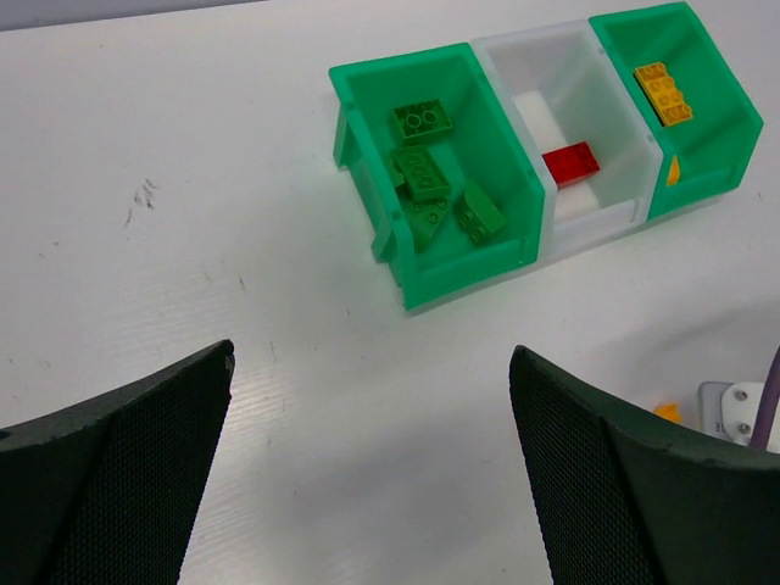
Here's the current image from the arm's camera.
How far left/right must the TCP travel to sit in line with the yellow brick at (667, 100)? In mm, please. Right 260 mm.
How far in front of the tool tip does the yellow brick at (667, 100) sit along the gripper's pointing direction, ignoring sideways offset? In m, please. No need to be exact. Around 0.34 m.
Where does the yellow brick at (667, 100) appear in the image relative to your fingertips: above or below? Above.
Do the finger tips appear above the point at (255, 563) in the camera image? Yes.
